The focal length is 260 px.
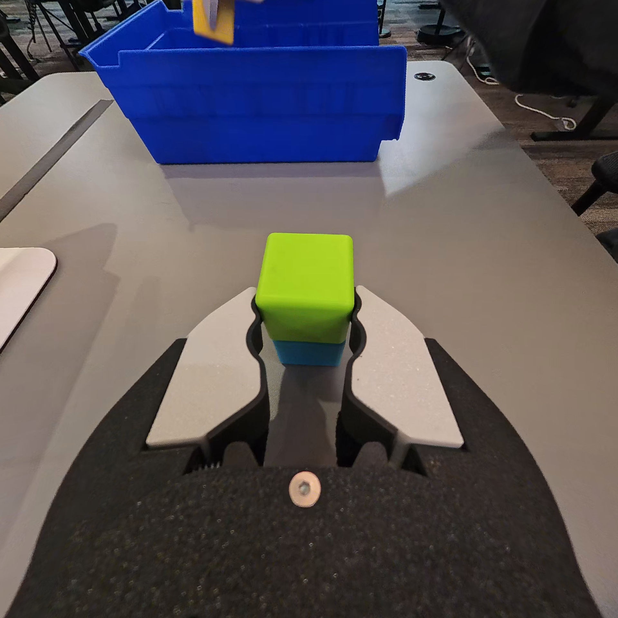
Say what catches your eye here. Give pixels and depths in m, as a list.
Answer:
- dark strip (50, 157): 0.332 m
- lime green cube (305, 284): 0.110 m
- grey table (451, 250): 0.231 m
- yellow cube (225, 30): 0.289 m
- light blue cube (309, 352): 0.151 m

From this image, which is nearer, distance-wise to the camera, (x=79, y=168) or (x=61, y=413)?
(x=61, y=413)

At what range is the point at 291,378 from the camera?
6.83 inches

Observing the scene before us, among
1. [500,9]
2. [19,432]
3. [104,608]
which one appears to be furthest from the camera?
[500,9]

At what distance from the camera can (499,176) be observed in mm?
288

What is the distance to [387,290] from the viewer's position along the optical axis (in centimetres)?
21.0

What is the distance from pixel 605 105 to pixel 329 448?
8.325 ft

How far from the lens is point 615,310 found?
0.638 ft

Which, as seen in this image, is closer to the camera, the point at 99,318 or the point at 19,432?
the point at 19,432

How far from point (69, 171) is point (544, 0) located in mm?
511

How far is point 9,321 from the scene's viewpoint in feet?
0.647

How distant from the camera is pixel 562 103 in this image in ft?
6.300

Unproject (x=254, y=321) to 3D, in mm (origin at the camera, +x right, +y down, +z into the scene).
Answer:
(-21, 5, 100)

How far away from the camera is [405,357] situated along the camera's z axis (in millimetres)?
84

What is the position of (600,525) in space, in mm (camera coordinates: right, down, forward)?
(146, 108, 130)

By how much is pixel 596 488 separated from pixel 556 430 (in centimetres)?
2.9

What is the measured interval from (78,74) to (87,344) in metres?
0.616

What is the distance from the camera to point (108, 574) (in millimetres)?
39
